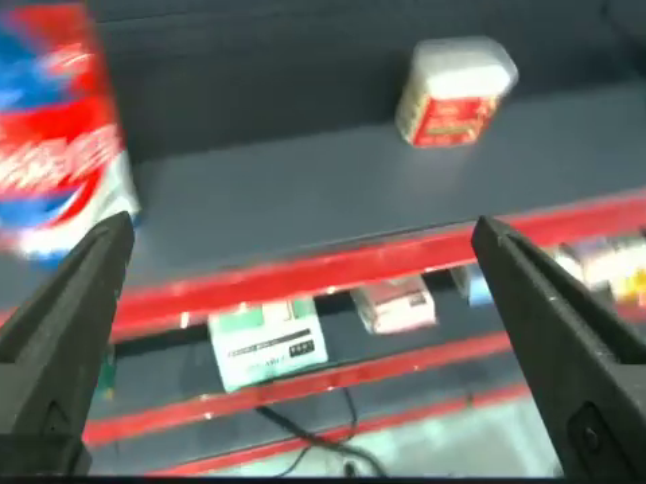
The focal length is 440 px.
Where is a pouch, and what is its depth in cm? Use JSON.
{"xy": [3, 148], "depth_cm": 28.8}
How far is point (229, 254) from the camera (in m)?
0.375
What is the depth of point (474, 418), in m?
1.159
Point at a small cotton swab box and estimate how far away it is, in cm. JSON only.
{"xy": [455, 92], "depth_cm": 38.6}
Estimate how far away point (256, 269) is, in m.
0.372
